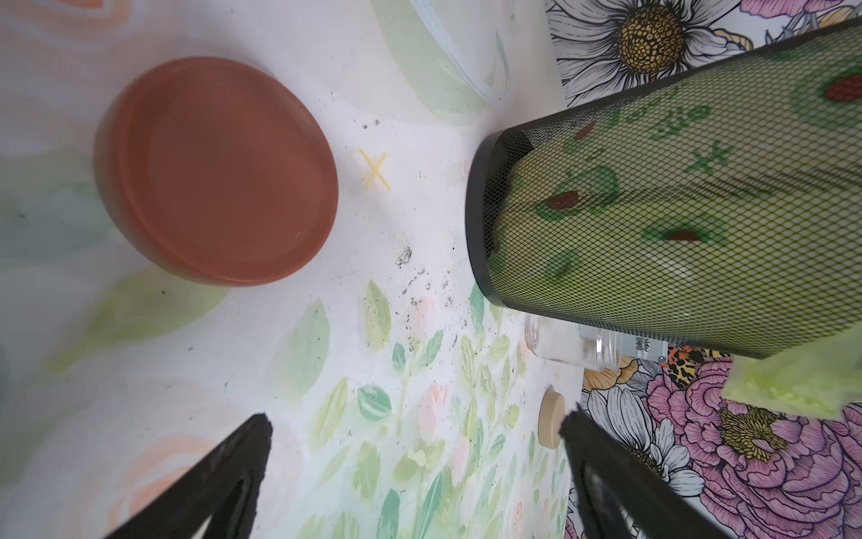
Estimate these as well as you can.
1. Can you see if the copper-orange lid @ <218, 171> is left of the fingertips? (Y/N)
Y
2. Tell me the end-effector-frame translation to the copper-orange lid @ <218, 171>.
left: 7.2 cm / up: 6.6 cm / forward: 4.7 cm
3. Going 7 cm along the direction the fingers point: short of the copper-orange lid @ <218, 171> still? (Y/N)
N
